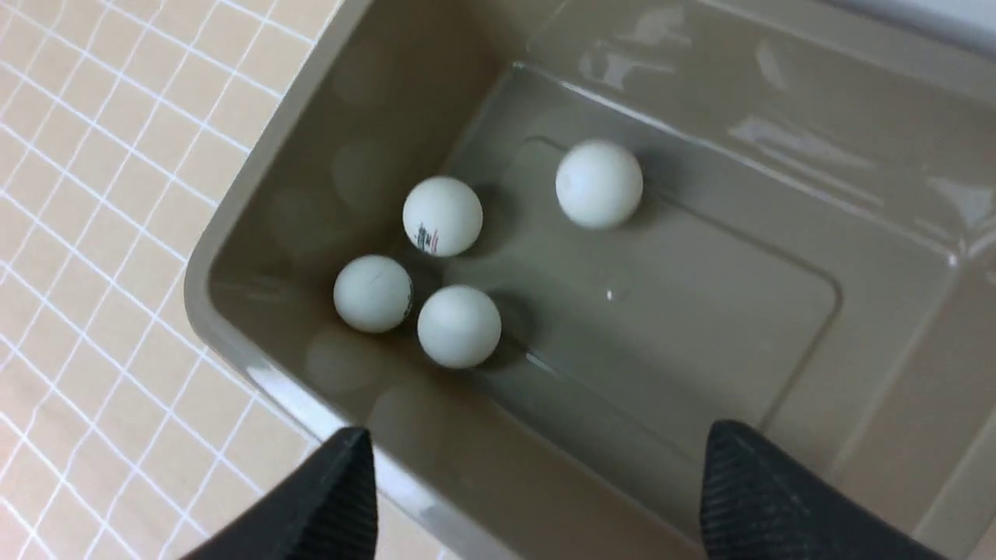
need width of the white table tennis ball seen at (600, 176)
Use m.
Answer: 0.039
